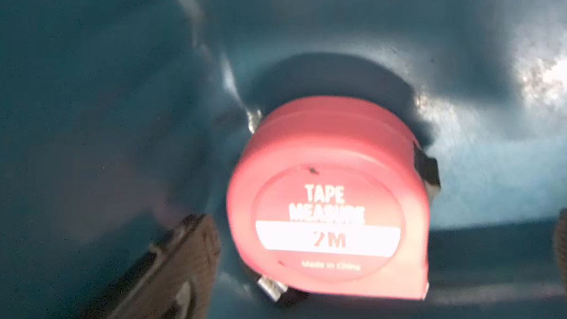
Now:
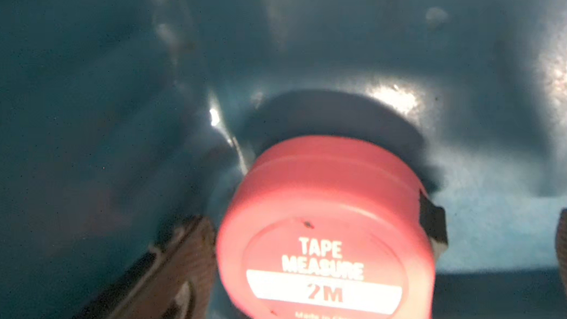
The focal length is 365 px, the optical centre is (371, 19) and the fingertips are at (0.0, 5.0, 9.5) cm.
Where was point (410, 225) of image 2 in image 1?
[406, 169]
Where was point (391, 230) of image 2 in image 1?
[388, 173]
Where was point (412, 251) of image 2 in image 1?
[408, 192]
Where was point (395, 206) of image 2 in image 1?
[392, 152]
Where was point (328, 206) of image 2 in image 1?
[331, 152]
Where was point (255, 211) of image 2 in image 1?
[264, 161]
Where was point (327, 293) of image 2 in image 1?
[331, 239]
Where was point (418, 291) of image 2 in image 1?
[415, 231]
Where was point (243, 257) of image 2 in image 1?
[253, 208]
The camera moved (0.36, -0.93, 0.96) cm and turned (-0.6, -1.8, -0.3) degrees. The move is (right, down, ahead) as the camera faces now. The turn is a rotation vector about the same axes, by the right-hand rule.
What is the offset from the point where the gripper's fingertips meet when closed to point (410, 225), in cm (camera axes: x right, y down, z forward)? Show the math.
In image 1: (406, 169)
Lens distortion: small
Without the rotation = (406, 169) rotated by (0.6, 1.8, 0.3) degrees = (417, 165)
Disparity in y = 165 - 225 = -60 px
Pixels from centre = 165 - 19 = 146 px
Depth = (focal length × move down - pixels from centre × move ahead) / disparity = (365 × (-0.93) - 146 × 0.96) / (-60) = (-339.45 - 140.16) / (-60) = -479.61 / (-60) = 8.0 cm
Right of the camera ≈ 0.8 cm
Down from the camera ≈ 4.2 cm
Offset = (right, down, depth) - fingertips = (0.8, 4.2, 8.0) - (0.0, 5.0, 9.5) = (0.8, -0.8, -1.5) cm
Between the fingers? maybe
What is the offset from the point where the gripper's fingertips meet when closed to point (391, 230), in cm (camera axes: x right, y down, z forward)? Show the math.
In image 1: (388, 173)
Lens distortion: small
Without the rotation = (388, 173) rotated by (0.6, 1.8, 0.3) degrees = (399, 169)
Disparity in y = 169 - 230 = -61 px
Pixels from centre = 169 - 19 = 150 px
Depth = (focal length × move down - pixels from centre × move ahead) / disparity = (365 × (-0.93) - 150 × 0.96) / (-61) = (-339.45 - 144) / (-61) = -483.45 / (-61) = 7.9 cm
Right of the camera ≈ 0.4 cm
Down from the camera ≈ 4.3 cm
Offset = (right, down, depth) - fingertips = (0.4, 4.3, 7.9) - (0.0, 5.0, 9.5) = (0.4, -0.7, -1.6) cm
Between the fingers? maybe
